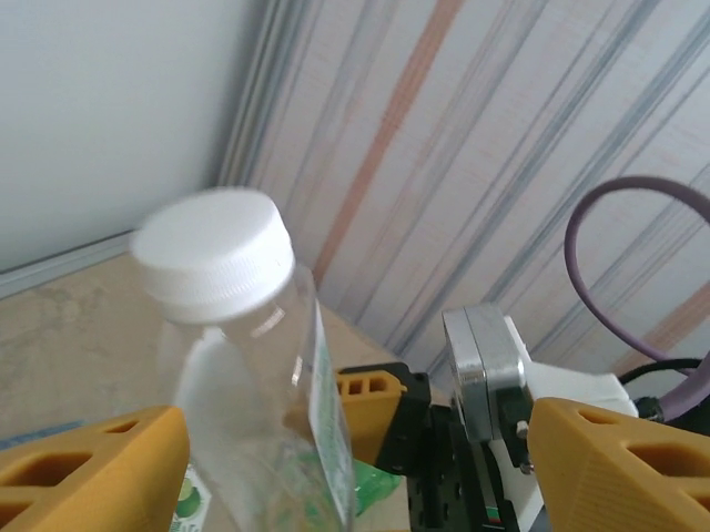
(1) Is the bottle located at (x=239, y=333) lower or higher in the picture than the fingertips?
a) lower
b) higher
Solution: b) higher
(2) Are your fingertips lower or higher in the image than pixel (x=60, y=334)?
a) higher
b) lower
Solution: b) lower
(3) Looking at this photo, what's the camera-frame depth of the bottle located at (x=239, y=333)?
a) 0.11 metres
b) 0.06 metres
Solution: a) 0.11 metres
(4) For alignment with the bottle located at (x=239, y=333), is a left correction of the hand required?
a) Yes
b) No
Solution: a) Yes
